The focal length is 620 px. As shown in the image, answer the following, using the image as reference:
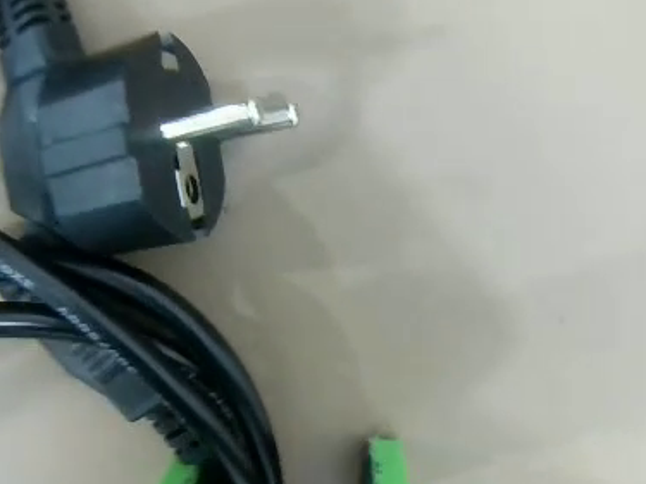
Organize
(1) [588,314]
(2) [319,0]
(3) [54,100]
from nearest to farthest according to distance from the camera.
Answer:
(3) [54,100]
(2) [319,0]
(1) [588,314]

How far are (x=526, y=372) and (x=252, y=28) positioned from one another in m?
0.103

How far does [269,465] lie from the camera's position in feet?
0.420

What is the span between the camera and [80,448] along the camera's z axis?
14.1cm

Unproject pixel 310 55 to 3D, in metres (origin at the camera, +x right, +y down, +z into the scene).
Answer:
(-0.003, -0.038, 0.126)

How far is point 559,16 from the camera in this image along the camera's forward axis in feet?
0.421

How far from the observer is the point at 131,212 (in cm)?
10.0

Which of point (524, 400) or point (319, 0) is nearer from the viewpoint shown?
point (319, 0)

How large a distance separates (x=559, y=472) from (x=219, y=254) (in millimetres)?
108

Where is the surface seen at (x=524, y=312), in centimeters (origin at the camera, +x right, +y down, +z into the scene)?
(4.8, 1.6, 14.4)

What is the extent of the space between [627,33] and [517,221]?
0.175ft

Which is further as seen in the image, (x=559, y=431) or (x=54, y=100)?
(x=559, y=431)

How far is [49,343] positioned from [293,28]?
0.080 meters

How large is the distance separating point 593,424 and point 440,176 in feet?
0.267

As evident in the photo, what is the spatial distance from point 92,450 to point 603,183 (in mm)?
139

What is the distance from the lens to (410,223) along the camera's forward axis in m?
0.136

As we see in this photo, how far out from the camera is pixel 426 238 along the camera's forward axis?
0.451 feet

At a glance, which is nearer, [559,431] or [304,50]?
[304,50]

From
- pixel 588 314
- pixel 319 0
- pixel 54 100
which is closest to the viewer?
pixel 54 100

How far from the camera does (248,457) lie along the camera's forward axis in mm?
126

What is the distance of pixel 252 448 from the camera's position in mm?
127

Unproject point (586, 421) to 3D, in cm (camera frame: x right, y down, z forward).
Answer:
(7.0, 4.7, 15.3)

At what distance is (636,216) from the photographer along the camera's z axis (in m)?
0.141
